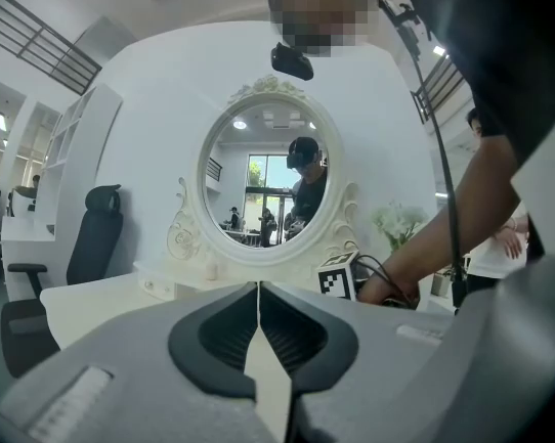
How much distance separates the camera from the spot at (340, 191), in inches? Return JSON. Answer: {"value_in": 17.5}
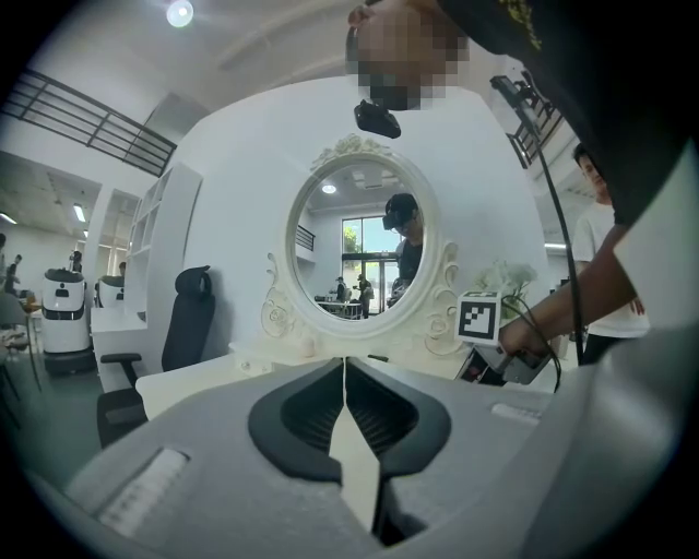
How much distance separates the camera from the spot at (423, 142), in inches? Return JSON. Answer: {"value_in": 19.6}
